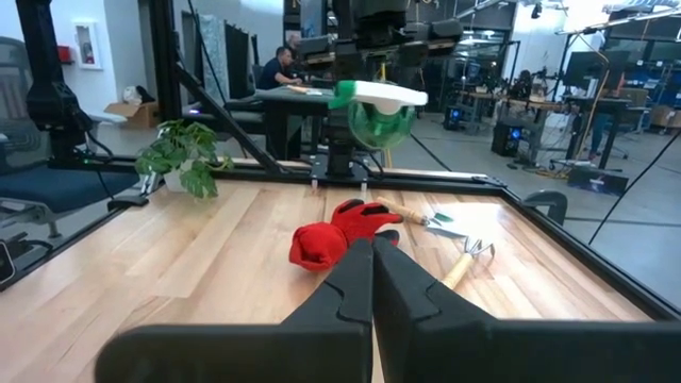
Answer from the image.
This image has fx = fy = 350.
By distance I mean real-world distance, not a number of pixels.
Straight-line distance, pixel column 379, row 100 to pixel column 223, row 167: 477 millimeters.
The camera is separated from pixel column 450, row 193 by 769 millimeters.
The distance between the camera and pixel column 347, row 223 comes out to 469 millimeters.
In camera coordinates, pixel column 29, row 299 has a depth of 355 millimeters.
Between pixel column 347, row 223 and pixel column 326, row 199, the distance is 219 millimeters.
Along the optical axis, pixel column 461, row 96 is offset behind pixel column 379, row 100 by 5742 millimeters.
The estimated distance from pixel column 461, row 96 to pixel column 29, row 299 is 6516 millimeters.
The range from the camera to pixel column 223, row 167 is 722 millimeters.
